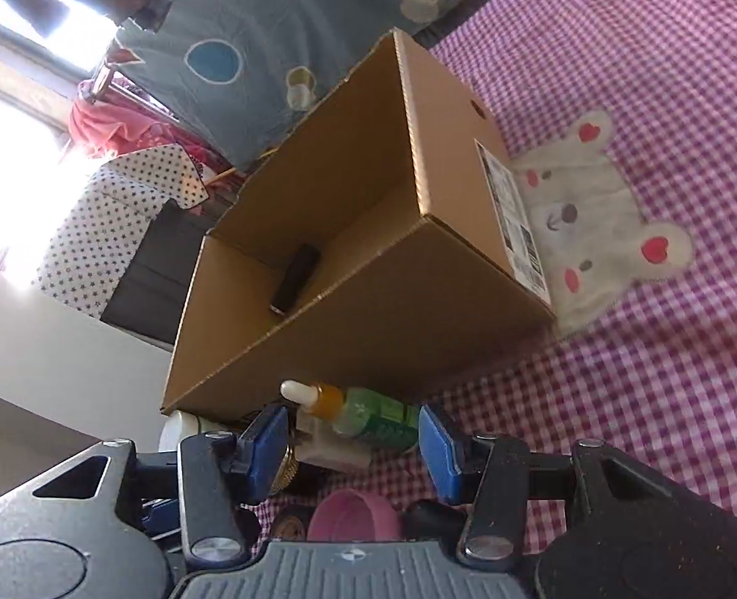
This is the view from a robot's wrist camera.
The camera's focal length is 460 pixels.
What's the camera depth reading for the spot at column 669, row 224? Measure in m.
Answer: 0.212 metres
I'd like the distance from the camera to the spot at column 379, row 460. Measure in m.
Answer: 0.308 metres
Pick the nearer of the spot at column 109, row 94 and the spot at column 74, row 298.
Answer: The spot at column 74, row 298
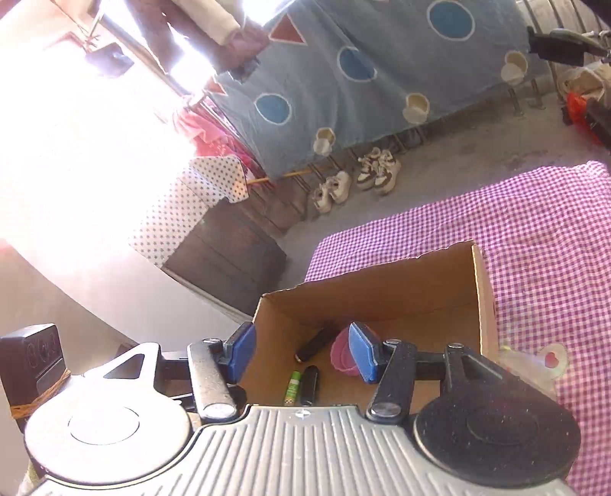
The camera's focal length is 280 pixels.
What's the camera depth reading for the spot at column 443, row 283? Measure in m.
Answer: 0.269 metres
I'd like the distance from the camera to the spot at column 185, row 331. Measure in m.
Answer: 0.967 metres
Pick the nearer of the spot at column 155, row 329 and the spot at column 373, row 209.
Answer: The spot at column 155, row 329
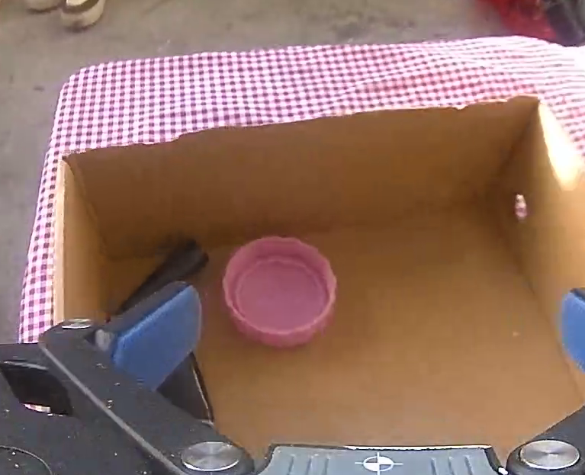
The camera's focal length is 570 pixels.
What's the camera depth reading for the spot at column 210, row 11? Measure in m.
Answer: 1.284 metres
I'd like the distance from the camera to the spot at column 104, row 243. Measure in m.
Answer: 0.365 metres
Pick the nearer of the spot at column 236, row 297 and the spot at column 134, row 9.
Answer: The spot at column 236, row 297
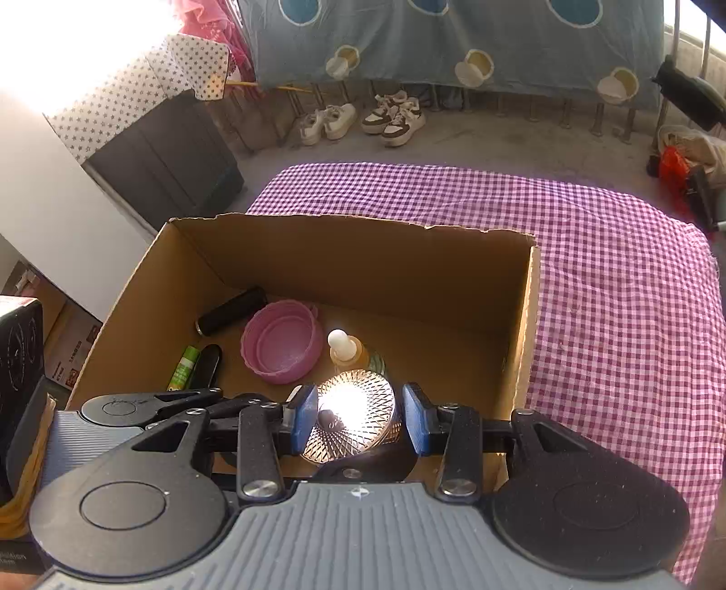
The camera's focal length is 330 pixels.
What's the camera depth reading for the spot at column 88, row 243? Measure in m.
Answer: 0.676 metres
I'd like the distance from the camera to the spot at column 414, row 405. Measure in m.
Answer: 0.111 metres
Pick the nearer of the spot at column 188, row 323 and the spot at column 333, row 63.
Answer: The spot at column 188, row 323
